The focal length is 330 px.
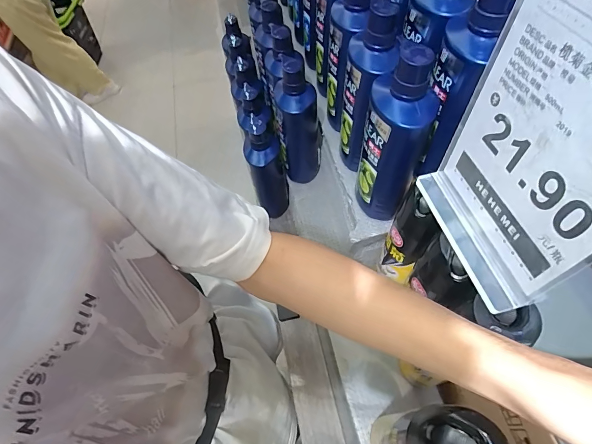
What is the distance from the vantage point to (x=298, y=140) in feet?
1.91

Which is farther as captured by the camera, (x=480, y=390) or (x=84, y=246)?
(x=84, y=246)

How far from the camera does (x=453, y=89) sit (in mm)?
343

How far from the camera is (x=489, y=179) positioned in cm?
27.5

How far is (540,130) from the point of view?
8.55 inches

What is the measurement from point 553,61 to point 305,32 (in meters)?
0.52

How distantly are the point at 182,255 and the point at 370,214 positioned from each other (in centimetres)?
29.6

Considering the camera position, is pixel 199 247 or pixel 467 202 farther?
pixel 467 202

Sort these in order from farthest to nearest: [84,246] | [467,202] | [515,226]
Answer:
[467,202] > [515,226] > [84,246]

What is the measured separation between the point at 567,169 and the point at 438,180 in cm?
14.0

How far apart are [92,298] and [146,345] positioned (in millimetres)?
90

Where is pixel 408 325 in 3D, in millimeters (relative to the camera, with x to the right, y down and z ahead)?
(77, 71, 227)

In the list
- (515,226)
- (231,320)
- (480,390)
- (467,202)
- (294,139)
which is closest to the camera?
(480,390)

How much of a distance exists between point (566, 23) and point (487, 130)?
0.09m

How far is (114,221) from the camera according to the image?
0.25m

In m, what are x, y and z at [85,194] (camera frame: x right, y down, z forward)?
(-0.146, -0.019, 0.229)

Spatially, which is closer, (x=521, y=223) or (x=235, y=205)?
(x=521, y=223)

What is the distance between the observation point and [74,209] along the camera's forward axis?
22.7 centimetres

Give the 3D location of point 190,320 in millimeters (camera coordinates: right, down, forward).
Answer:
(-110, 103, 344)

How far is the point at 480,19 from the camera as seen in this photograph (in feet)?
1.00

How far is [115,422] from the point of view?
0.25 m

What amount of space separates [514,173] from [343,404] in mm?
442

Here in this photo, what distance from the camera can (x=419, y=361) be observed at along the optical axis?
0.760ft
